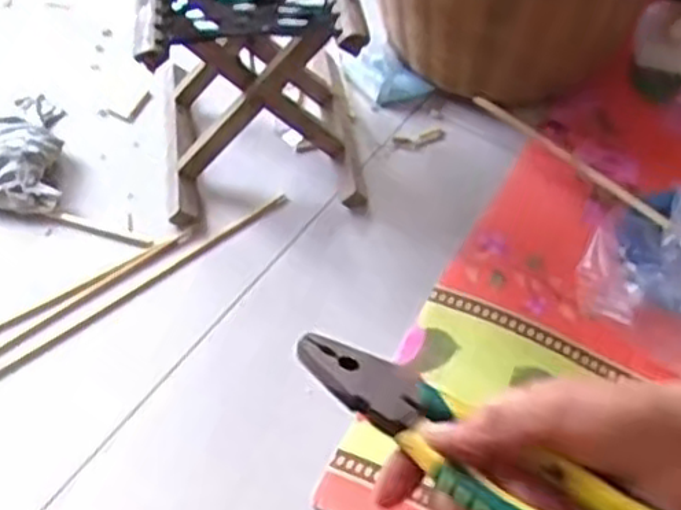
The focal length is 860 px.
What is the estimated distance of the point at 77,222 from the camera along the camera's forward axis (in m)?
0.949

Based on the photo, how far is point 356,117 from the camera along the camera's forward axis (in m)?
1.071

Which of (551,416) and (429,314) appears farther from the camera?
(429,314)

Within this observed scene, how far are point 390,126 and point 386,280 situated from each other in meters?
0.196

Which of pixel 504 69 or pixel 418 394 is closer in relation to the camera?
pixel 418 394

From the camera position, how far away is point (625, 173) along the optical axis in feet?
3.499

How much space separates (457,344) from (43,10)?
73.1 centimetres

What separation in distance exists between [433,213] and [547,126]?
0.592 ft

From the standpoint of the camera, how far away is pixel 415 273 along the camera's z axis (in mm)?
1000

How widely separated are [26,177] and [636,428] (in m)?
0.782

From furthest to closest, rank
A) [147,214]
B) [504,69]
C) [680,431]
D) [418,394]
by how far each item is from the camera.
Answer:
[504,69] → [147,214] → [418,394] → [680,431]

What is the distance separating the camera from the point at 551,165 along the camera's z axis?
39.01 inches

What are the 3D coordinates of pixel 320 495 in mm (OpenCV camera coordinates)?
(-17, 213, 783)

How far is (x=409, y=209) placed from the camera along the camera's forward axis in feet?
3.388

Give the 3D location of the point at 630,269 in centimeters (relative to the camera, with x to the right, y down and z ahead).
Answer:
(29.2, 1.4, 86.2)

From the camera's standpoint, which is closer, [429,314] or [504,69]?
[429,314]

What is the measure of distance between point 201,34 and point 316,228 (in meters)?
0.244

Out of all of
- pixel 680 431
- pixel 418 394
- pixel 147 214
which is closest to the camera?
pixel 680 431

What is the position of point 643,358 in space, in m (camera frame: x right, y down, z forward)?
(0.309, 0.106, 0.882)

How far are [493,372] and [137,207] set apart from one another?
0.430m

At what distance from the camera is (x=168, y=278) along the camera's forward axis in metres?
0.953

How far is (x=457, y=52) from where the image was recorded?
1004 mm

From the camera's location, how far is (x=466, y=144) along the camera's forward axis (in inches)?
41.51
